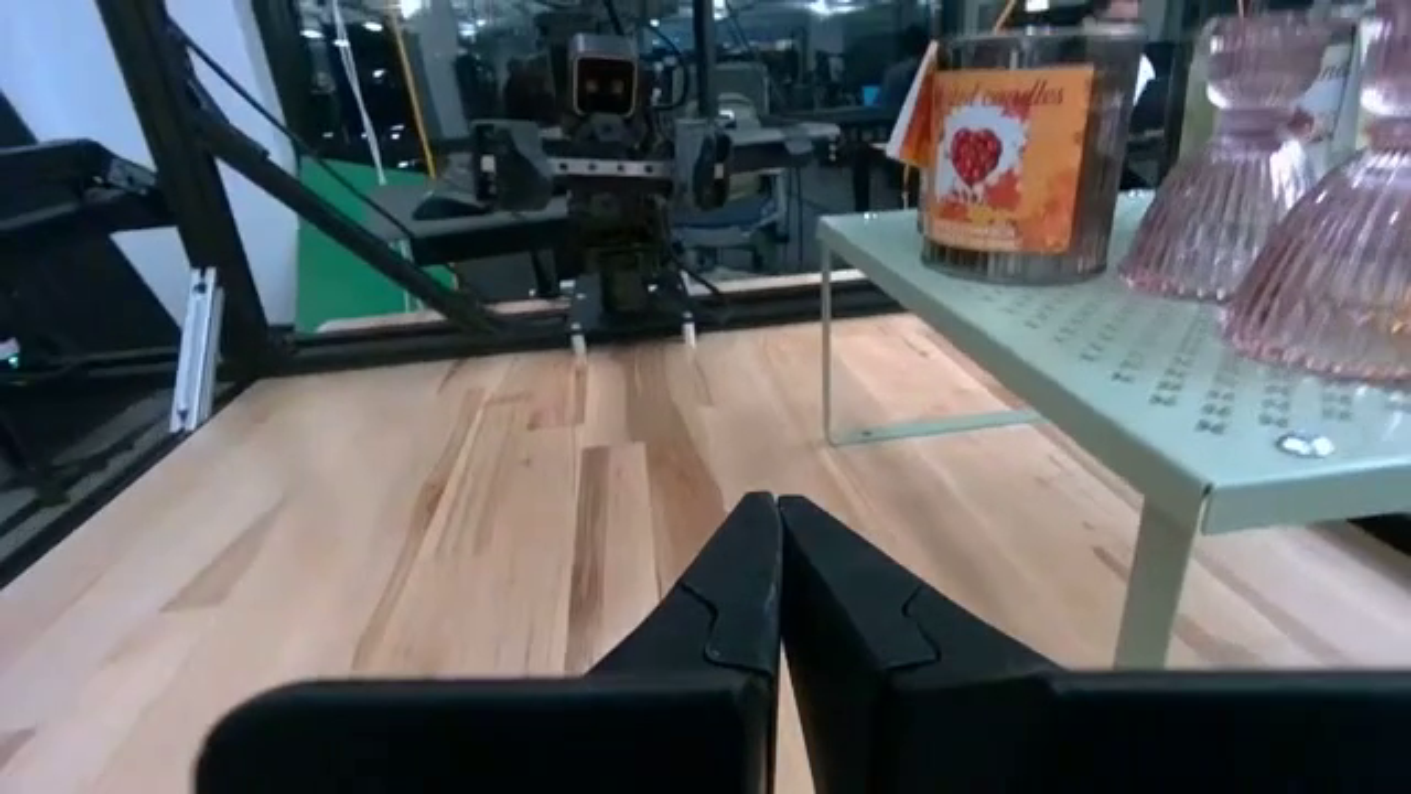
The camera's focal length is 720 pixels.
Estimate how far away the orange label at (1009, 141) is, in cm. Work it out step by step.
True size ≈ 6.3 cm
Edges: (1003, 251), (1013, 70)
Apparent size = √((1013 - 1003)² + (251 - 70)²) = 181 px
Depth = focal length × true size / apparent size = 720 × 6.3 / 181 = 25.1 cm
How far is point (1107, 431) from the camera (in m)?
0.169
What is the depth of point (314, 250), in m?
2.509
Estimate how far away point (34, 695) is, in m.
0.315
